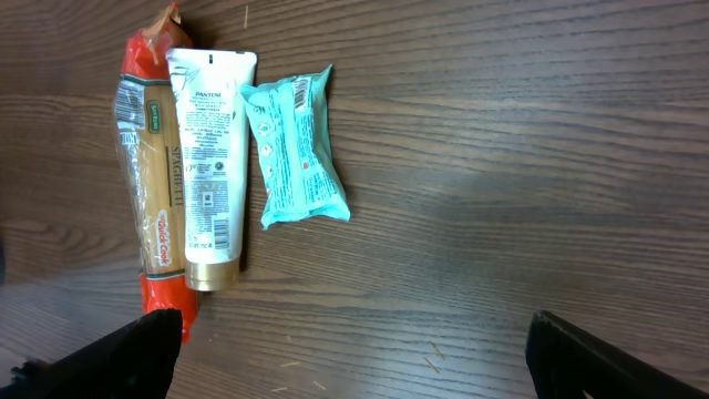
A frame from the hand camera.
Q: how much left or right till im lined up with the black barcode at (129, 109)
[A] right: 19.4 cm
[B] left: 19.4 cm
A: B
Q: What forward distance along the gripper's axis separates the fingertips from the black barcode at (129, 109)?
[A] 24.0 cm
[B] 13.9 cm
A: A
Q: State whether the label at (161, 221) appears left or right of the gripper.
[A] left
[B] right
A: A
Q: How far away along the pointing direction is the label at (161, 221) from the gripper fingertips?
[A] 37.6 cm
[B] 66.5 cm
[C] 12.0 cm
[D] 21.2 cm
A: D
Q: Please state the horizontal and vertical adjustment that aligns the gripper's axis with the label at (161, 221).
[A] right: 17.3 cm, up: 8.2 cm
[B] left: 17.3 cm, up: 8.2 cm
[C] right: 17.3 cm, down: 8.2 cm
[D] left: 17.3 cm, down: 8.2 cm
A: D
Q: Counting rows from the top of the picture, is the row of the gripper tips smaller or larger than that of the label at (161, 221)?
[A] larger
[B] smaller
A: A
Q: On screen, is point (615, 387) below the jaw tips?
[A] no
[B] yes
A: B
